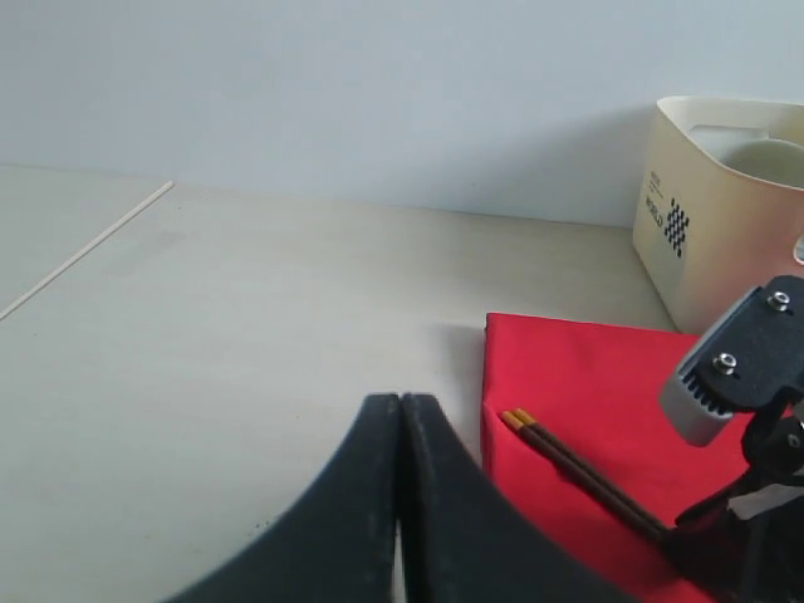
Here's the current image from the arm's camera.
Query: If the gripper were to line up with the cloth at 589,376, would it shift left or right? Reply in plain English.
Result: Aligning the TCP with the cloth at 589,376 requires a shift to the right.
Query: End effector frame, image vertical: up or down toward the chopsticks at 578,471? Reply in plain English.
Result: Seen from the hand camera, aiming at the chopsticks at 578,471 calls for a shift down.
Query: how much left or right till im lined up with the chopsticks at 578,471
Reply in plain English.
Result: The arm's lateral step to align the jaws with the chopsticks at 578,471 is 0.098 metres right.
Query: Is the cream bin at 716,239 sitting left or right of the fingertips? Reply in plain English.
Result: To center on the cream bin at 716,239, the arm must translate right.
